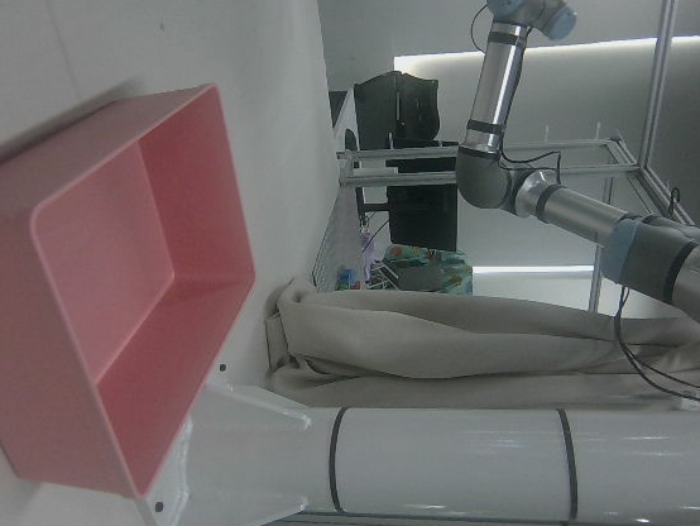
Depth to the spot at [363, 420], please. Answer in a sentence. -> The distance between the lens and the spot at [363, 420] is 698 mm.
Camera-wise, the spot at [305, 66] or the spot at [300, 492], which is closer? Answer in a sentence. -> In this photo, of the spot at [305, 66] and the spot at [300, 492], the one closer to the camera is the spot at [300, 492].
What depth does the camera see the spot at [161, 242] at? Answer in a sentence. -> The range from the camera to the spot at [161, 242] is 677 mm.
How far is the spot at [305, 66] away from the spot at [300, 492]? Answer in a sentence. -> The Euclidean distance from the spot at [305, 66] to the spot at [300, 492] measures 1050 mm.
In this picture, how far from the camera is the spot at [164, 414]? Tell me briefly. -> The camera depth at the spot at [164, 414] is 510 mm.
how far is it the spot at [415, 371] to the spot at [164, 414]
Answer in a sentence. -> The segment joining the spot at [415, 371] and the spot at [164, 414] has a length of 592 mm.
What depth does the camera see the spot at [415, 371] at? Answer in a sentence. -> The spot at [415, 371] appears at a camera distance of 1031 mm.
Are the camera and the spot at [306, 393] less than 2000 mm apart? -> Yes
